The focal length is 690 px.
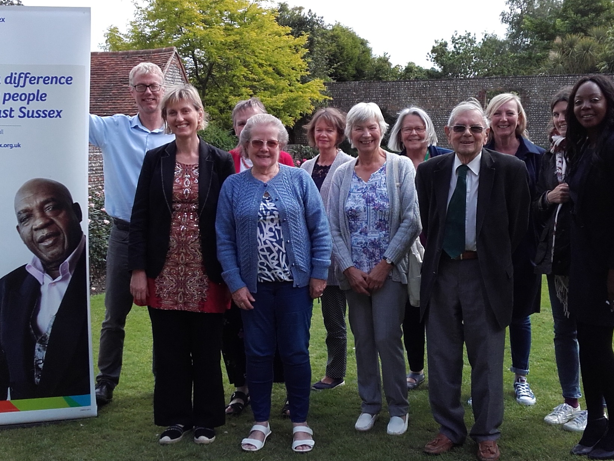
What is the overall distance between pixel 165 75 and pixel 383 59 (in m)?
33.3

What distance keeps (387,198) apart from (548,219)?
0.90m

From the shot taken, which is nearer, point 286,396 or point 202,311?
point 202,311

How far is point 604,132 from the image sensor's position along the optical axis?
343 cm

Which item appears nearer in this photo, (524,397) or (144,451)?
(144,451)

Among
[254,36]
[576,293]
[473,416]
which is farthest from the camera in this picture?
[254,36]

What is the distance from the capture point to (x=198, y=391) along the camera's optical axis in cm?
390

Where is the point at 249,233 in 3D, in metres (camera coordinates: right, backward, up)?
(-0.31, -3.64, -0.02)

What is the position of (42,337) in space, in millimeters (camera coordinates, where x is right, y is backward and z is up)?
(-1544, -3959, -624)

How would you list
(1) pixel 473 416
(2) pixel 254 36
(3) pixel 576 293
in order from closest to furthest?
(3) pixel 576 293
(1) pixel 473 416
(2) pixel 254 36

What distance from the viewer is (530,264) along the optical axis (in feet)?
13.2

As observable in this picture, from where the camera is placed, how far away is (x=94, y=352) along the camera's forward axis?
592 centimetres

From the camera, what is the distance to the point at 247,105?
437cm

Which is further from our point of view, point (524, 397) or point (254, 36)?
point (254, 36)

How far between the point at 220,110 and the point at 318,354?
89.8ft

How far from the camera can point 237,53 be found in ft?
107

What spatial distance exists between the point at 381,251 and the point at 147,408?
6.15 ft

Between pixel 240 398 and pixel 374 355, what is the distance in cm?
99

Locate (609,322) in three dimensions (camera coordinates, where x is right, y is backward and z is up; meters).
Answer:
(1.48, -3.42, -0.45)

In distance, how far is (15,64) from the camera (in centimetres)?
379

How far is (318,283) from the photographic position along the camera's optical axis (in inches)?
145

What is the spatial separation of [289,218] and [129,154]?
127 cm

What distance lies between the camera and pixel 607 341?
3.51m
